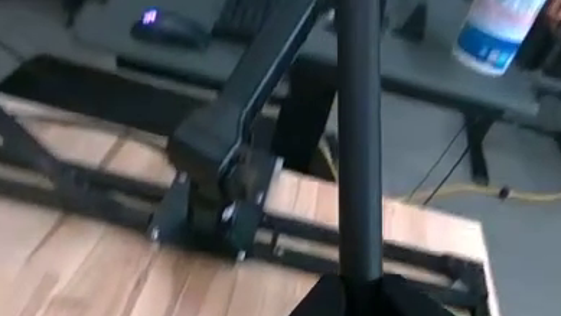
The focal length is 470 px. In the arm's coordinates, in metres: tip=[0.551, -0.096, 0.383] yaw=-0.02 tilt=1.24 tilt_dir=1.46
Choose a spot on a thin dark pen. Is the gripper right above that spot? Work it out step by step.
Thin dark pen: at (358, 297)
Spot straight below the gripper: (368, 291)
Offset right in the image ≈ -0.004 m
Offset up in the image ≈ -0.006 m
Image right, in the arm's axes = (cos(yaw), sin(yaw)) = (cos(-0.02), sin(-0.02)) = (1.000, -0.020)
Image up, in the arm's axes = (-sin(yaw), cos(yaw)) = (0.020, 1.000)
Move = offset right × image right + offset up × image up = -0.004 × (1.000, -0.020) + (-0.006) × (0.020, 1.000) = (-0.004, -0.006) m
Goal = tip + move = (0.551, -0.096) + (-0.004, -0.006) = (0.547, -0.102) m
Distance to move = √((-0.004)² + (-0.006)²) = 0.007 m
Lined up (within 0.02 m)? 0.007 < 0.02, so yes
